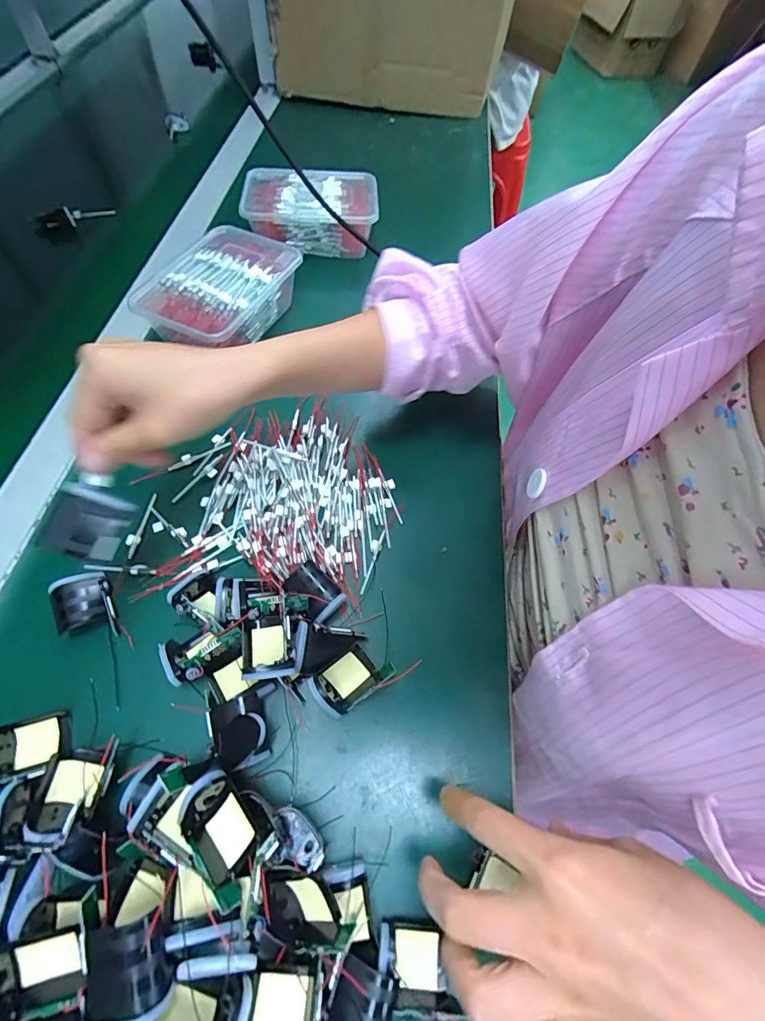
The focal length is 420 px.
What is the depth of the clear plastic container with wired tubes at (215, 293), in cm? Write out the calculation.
Edge pixels: (128, 298), (292, 298)
Physical size ~ 18.2 cm
Size in the image = 292 - 128 = 164 px
Distance from the camera = focal length * physical size / size in the image = 420 * 18.2 / 164 = 46.6 cm
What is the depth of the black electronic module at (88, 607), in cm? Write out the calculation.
Edge pixels: (50, 603), (114, 603)
Physical size ~ 4.7 cm
Size in the image = 114 - 50 = 64 px
Distance from the camera = focal length * physical size / size in the image = 420 * 4.7 / 64 = 30.8 cm
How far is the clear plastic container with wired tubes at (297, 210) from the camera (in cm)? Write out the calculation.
Edge pixels: (238, 209), (379, 216)
Physical size ~ 18.7 cm
Size in the image = sqrt((379 - 238)**2 + (216 - 209)**2) = 141 px
Distance from the camera = focal length * physical size / size in the image = 420 * 18.7 / 141 = 55.7 cm
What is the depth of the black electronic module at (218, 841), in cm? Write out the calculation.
Edge pixels: (186, 795), (241, 899)
Physical size ~ 6.2 cm
Size in the image = sqrt((241 - 186)**2 + (899 - 795)**2) = 118 px
Distance from the camera = focal length * physical size / size in the image = 420 * 6.2 / 118 = 22.1 cm
